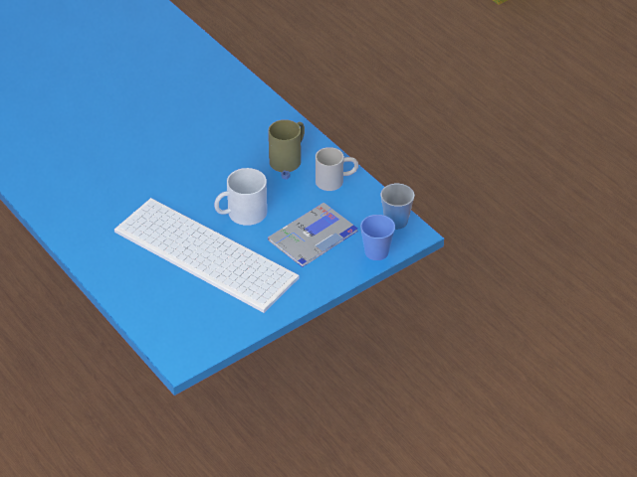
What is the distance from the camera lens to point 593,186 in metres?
4.930

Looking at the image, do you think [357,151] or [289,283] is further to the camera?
[357,151]

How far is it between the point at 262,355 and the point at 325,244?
3.120 ft

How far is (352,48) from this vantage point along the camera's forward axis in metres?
5.439

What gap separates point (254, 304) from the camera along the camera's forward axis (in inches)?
134.17

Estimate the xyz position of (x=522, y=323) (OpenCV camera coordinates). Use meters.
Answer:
(0.594, 0.248, 4.510)

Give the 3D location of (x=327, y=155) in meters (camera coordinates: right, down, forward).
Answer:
(0.023, -0.199, 3.695)

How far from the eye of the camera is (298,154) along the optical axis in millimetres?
3717

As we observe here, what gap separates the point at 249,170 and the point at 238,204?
92 millimetres

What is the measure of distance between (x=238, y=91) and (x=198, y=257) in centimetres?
61.8

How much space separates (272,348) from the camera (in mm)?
4440

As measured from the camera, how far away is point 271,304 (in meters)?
3.417

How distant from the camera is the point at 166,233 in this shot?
3561mm

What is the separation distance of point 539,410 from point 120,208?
4.480ft

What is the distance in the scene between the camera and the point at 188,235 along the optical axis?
3.557 m

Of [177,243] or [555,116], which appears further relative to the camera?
[555,116]

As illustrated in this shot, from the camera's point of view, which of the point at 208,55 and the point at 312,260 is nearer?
the point at 312,260
